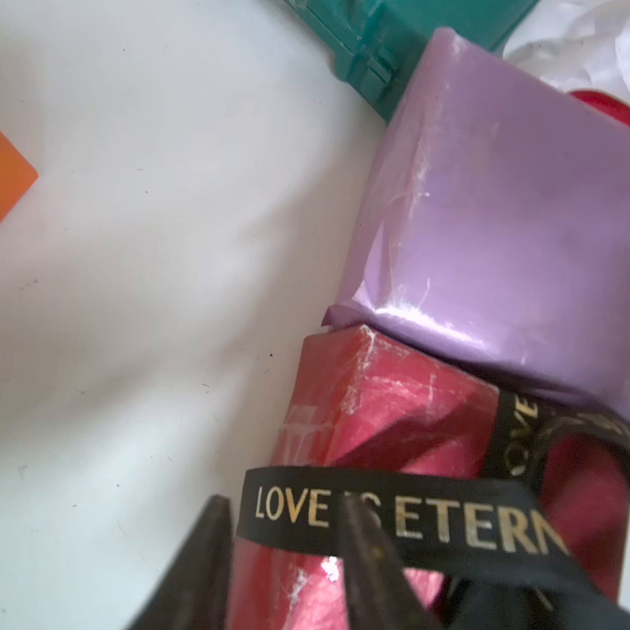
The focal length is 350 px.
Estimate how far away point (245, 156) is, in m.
0.214
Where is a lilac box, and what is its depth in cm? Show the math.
Pixel: (513, 241)
Edges: (485, 375), (575, 100)
Span in the image = √((575 − 485)² + (375 − 100)²) = 289 px
Real span ≈ 13.2 cm
Depth = focal length × real span ÷ span in the image = 350 × 13.2 ÷ 289 = 16.0 cm
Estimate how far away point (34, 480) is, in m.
0.168
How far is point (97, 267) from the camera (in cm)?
18.8
